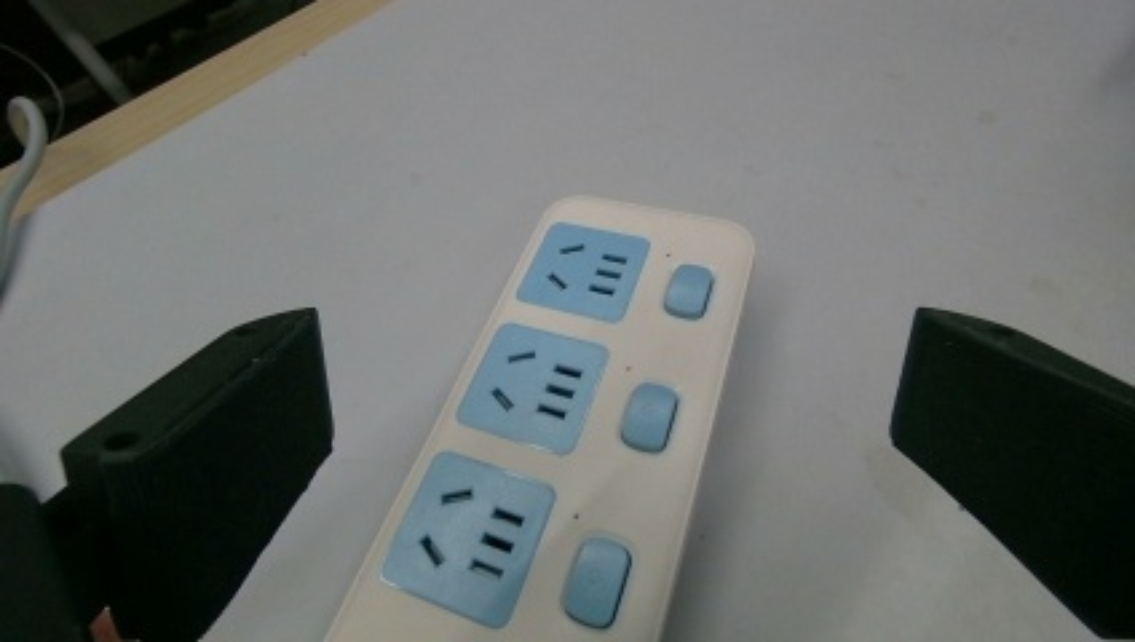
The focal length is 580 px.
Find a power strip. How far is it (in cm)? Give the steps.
Location: (576, 429)
Endpoints: (446, 410), (696, 472)
Size in pixels = √((696 - 446)² + (472 - 410)²) = 258 px
Real size ≈ 6.8 cm
Depth = focal length · real size / size in pixels = 580 · 6.8 / 258 = 15.3 cm
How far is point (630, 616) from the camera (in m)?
0.13
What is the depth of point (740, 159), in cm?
23.9
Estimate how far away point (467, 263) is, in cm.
22.8
